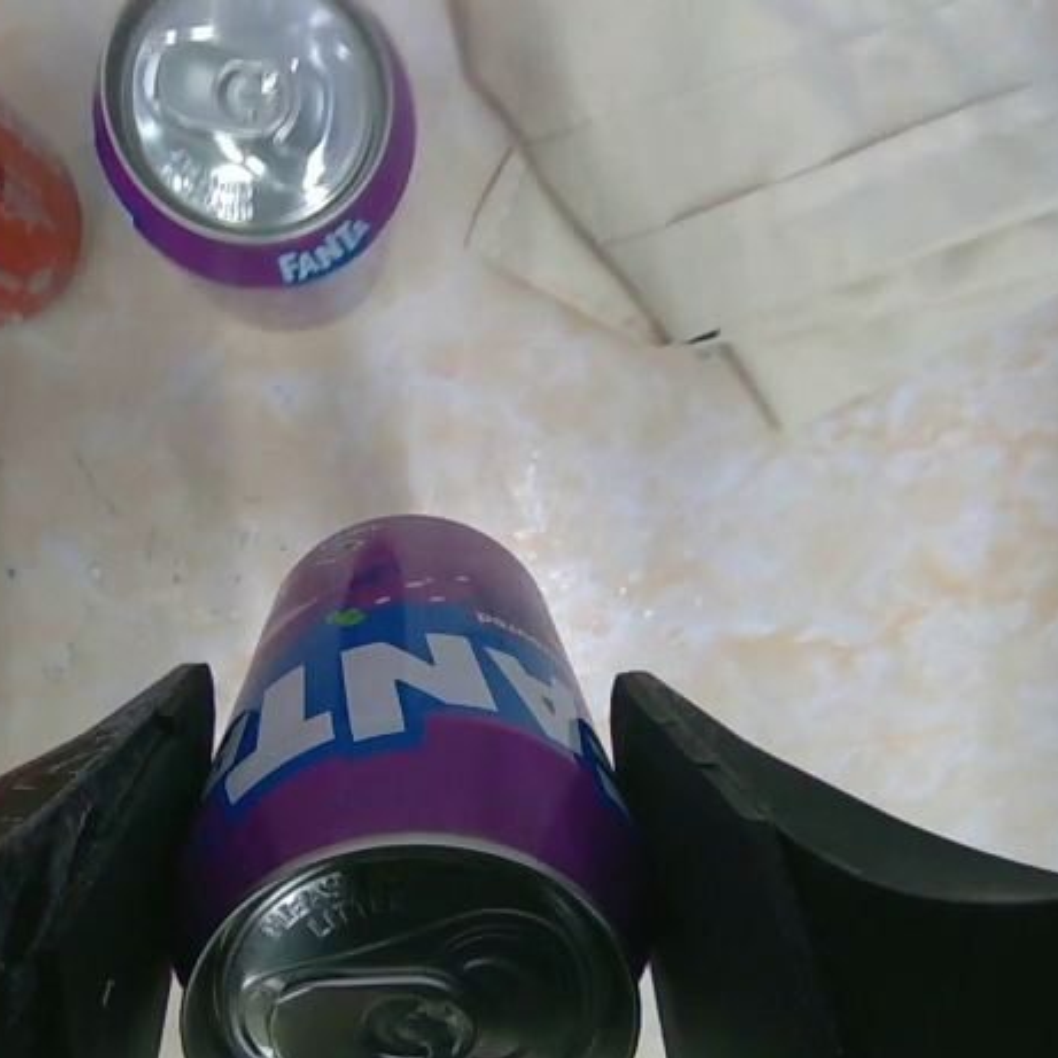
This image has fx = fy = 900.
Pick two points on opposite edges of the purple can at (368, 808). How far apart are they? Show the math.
Actual span ≈ 5.3 cm
Edges: (200, 808), (625, 808)
Span in pixels = 625 - 200 = 425 px
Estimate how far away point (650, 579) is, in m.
0.309
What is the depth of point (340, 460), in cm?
29.2
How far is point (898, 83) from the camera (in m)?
0.261
